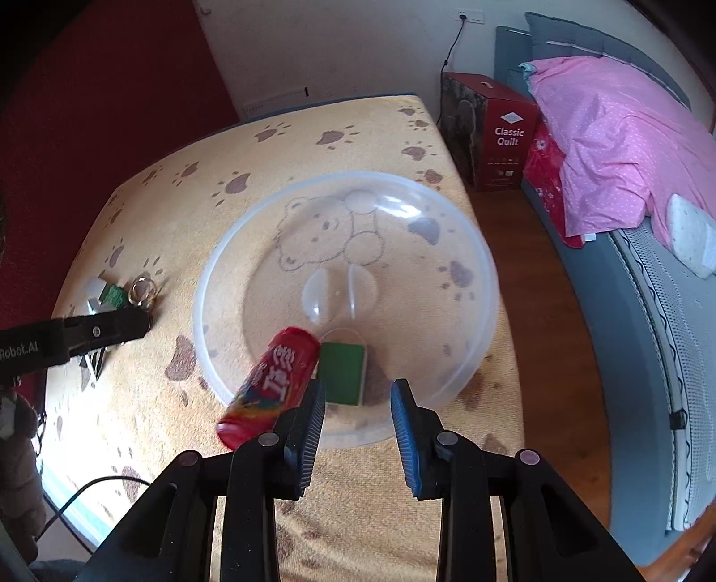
Q: what is distance of the red tube to the camera
Give it in centimeters. Number only.
A: 13.4
Q: Which sits further from the lens, the red box or the green block?
A: red box
Q: How wide should I open the fingers to get around the green block? Give it in centimeters. Number only.
A: 3.0
